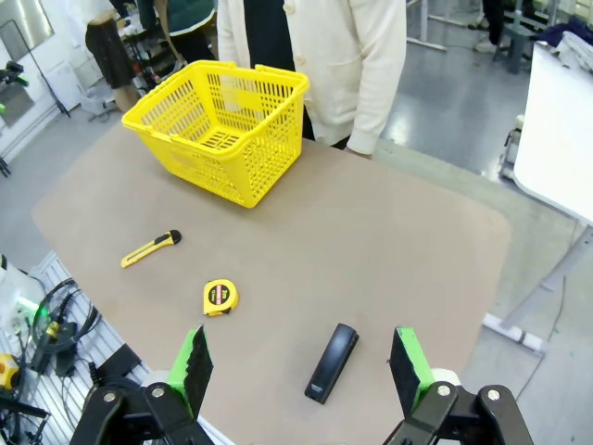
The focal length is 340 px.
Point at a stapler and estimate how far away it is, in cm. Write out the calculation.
Position in the image: (333, 361)
Endpoints: (320, 357), (342, 368)
Apparent size = √((342 - 320)² + (368 - 357)²) = 25 px
Physical size ≈ 3.4 cm
Distance from the camera = focal length · physical size / apparent size = 340 · 3.4 / 25 = 46.2 cm
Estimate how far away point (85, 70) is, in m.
3.227
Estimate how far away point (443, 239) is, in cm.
56.9
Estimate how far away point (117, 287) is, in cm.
61.4
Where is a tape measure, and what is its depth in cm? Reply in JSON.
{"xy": [220, 296], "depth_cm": 54.8}
